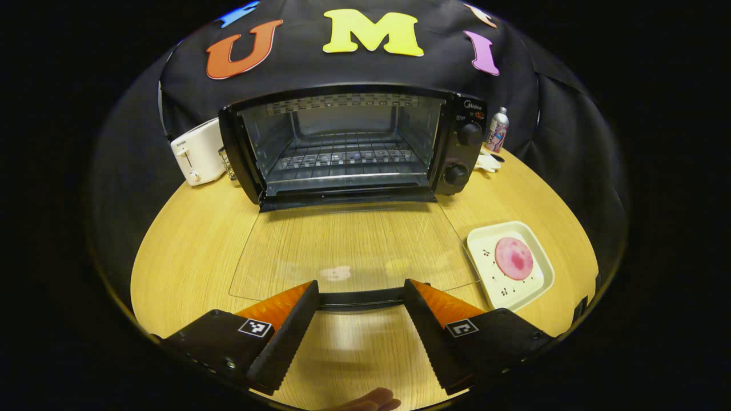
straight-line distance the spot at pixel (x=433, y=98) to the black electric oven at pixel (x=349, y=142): 22.3 centimeters
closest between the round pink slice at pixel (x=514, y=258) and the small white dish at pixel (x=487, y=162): the round pink slice
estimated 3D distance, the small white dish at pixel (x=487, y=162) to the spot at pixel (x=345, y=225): 36.5 centimeters
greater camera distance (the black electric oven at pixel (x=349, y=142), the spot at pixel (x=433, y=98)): the black electric oven at pixel (x=349, y=142)
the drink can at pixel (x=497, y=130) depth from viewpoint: 37.8 centimeters
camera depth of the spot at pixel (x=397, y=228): 23.4 centimeters
